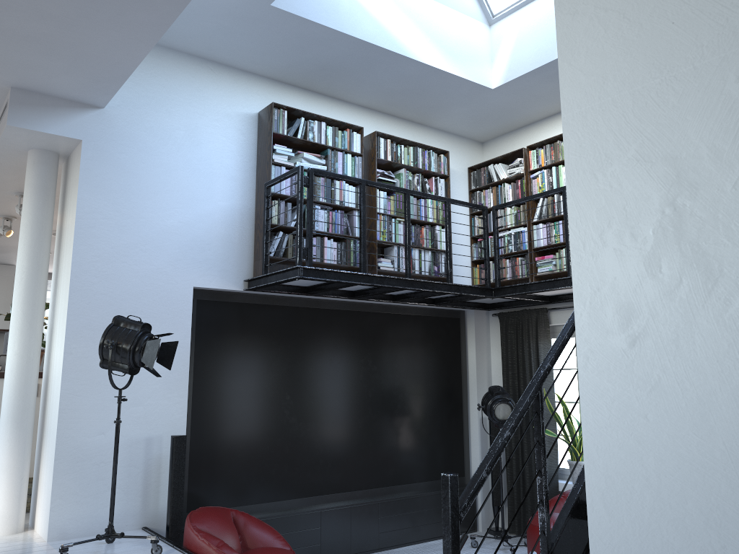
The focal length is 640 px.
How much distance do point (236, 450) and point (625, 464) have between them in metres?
4.94

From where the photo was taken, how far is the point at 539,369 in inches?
95.8

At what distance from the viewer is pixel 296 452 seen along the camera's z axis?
19.4 feet

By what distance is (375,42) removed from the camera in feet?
18.4

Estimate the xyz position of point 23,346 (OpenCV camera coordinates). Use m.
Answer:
(-2.70, 0.74, 4.99)

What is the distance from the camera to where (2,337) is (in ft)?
35.6

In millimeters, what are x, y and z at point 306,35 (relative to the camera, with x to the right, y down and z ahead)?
(-539, -1843, 5461)

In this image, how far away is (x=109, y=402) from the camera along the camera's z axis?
16.1ft

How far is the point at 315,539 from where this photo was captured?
19.1ft

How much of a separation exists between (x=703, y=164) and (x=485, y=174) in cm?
655

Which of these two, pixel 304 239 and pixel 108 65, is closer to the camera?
pixel 108 65

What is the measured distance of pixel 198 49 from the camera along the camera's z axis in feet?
18.6

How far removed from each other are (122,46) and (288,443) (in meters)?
3.64

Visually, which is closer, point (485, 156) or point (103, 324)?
point (103, 324)

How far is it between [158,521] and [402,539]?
2.54 m

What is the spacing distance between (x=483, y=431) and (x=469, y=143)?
11.2ft

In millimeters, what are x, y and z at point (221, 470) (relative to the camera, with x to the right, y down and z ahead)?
(-1268, 1876, 5468)

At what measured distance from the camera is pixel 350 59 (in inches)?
231

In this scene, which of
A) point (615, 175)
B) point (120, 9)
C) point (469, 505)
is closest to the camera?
point (615, 175)

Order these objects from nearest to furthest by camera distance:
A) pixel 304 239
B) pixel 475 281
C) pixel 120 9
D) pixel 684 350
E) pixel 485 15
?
1. pixel 684 350
2. pixel 120 9
3. pixel 304 239
4. pixel 485 15
5. pixel 475 281

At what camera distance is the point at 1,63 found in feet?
14.7

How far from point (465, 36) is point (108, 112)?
135 inches
